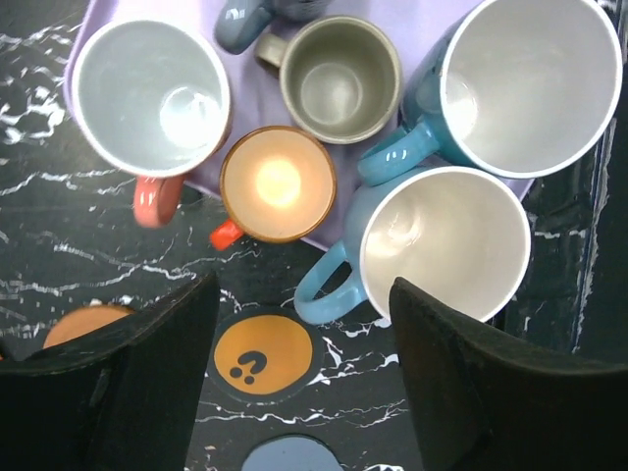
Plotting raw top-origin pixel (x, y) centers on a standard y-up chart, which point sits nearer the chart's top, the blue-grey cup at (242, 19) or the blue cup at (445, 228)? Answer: the blue cup
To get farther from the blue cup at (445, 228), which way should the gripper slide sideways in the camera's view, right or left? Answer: left
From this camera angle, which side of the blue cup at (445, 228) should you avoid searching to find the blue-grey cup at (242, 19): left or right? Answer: right
